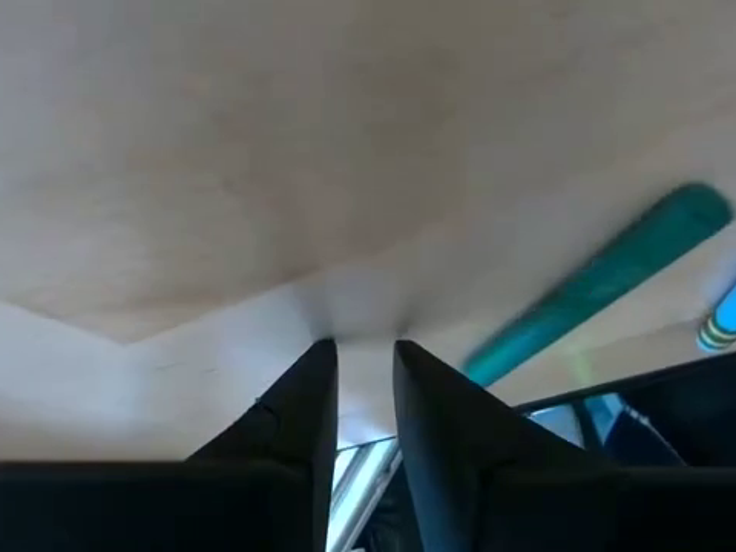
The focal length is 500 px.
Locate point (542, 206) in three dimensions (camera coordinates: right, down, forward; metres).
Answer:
(0.027, -0.011, 0.079)

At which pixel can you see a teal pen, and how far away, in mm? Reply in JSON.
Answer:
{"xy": [597, 284], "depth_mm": 105}

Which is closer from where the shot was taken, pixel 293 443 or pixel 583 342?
pixel 293 443

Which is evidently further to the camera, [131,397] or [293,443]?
[131,397]

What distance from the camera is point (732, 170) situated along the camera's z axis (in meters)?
0.082

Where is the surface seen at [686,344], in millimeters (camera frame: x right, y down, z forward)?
(104, 22, 171)

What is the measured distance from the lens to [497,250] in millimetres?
89

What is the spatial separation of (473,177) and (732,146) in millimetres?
40

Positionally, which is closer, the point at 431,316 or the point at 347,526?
the point at 431,316

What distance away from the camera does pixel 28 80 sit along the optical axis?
0.042m

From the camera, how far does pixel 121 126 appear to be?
49 mm

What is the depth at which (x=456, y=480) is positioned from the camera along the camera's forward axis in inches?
2.72

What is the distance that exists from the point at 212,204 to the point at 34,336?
1.83 inches

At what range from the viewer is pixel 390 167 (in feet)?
0.209

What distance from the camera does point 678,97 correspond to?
6.3cm

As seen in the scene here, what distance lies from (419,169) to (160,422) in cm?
11.2

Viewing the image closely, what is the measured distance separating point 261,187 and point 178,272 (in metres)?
0.022

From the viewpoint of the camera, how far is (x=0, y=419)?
11.0 centimetres
